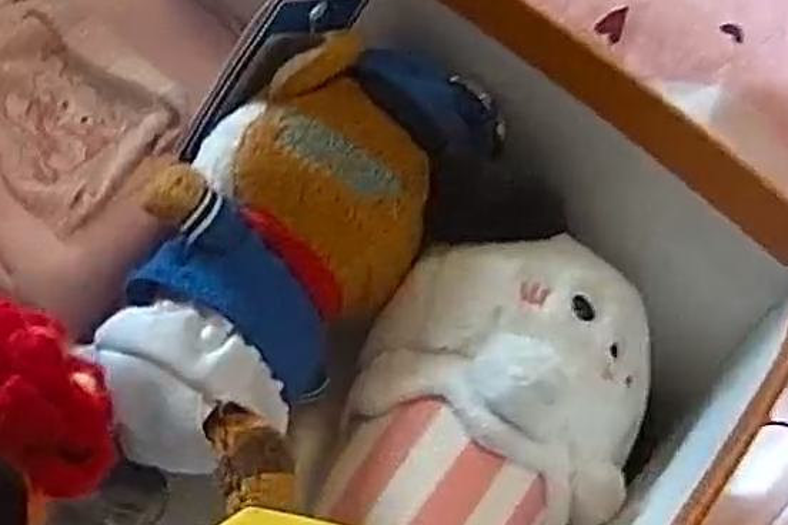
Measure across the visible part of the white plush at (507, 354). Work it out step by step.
Real span: about 7.2 cm
Endpoints: (402, 290), (637, 433)
Apparent span = sqrt((637 - 402)^2 + (433 - 290)^2) = 275 px
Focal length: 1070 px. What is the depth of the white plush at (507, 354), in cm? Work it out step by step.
Distance from the camera = focal length * real span / apparent span = 1070 * 7.2 / 275 = 28.0 cm
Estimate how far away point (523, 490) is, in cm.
25.5
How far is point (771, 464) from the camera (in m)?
0.327
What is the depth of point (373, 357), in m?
0.273
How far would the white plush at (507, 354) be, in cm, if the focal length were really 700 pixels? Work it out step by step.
Distance from the camera = focal length * real span / apparent span = 700 * 7.2 / 275 = 18.3 cm
